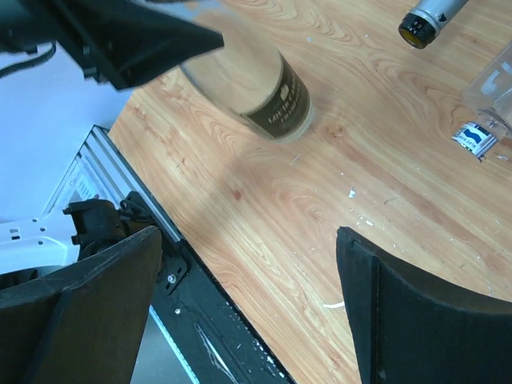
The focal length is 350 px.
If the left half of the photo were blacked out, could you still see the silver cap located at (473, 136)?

yes

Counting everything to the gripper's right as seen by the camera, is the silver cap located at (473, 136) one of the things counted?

yes

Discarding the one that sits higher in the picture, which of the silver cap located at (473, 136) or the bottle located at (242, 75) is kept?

the silver cap

